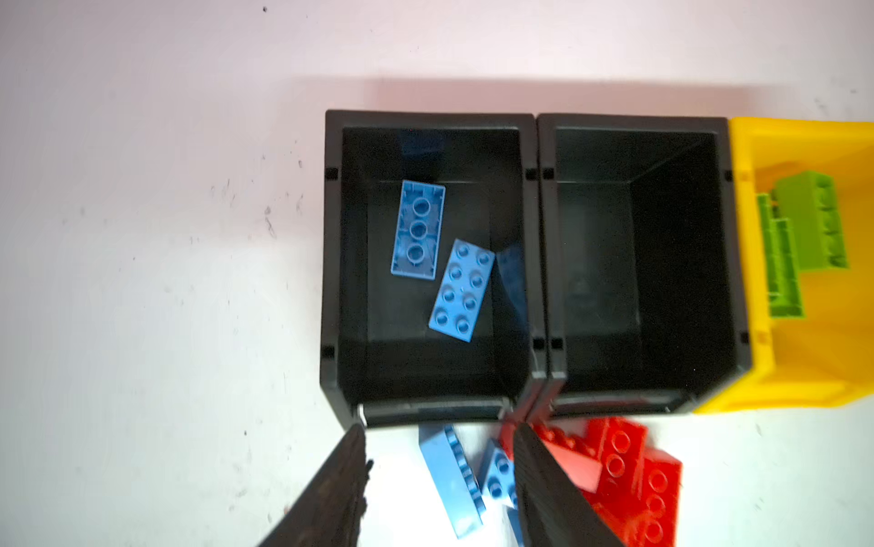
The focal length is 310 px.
- Which object is farther from the gripper's fingertips in 3D space, the blue lego at (496, 475) or the studs-up blue brick at (453, 316)?
- the blue lego
- Image-space vertical direction needed to move the end black bin at (398, 373) onto the blue lego at (496, 475): up or down?
- down
- Horizontally speaking, would a leftward step take the gripper away from the end black bin at (398, 373)? Yes or no?
- no
